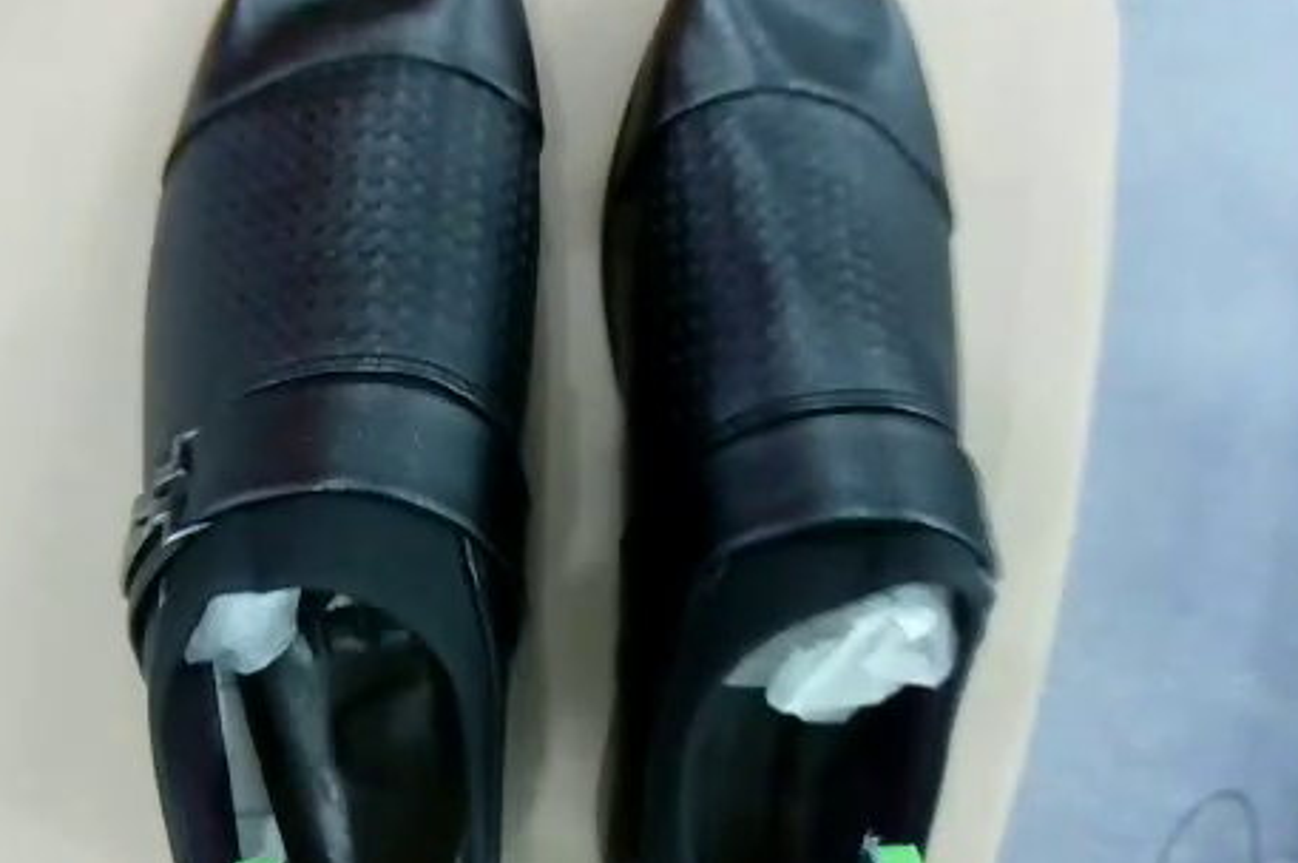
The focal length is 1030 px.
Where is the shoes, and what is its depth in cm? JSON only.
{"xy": [339, 449], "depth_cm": 16.1}
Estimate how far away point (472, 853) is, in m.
0.188
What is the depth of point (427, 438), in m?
0.166
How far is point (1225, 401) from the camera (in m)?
1.278
